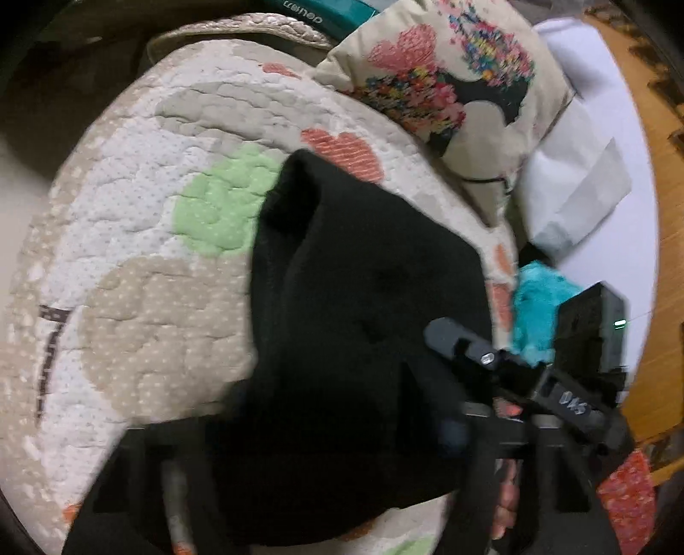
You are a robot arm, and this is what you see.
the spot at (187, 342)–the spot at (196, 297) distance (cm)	2.1
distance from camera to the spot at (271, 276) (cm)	12.3
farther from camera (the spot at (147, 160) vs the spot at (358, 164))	spot at (358, 164)
